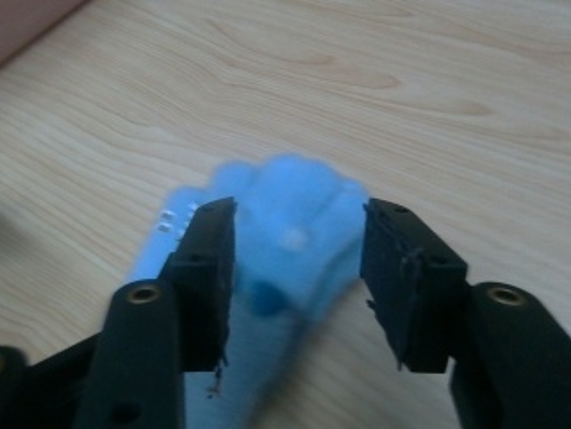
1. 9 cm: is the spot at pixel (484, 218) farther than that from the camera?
Yes
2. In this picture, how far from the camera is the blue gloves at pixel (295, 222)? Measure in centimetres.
15.1 cm
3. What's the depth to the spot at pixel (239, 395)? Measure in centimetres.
13.1 cm
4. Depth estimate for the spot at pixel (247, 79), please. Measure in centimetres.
23.2 cm
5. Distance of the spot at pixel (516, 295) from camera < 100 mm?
Yes
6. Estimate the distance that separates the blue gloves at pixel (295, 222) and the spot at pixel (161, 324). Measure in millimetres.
94 mm
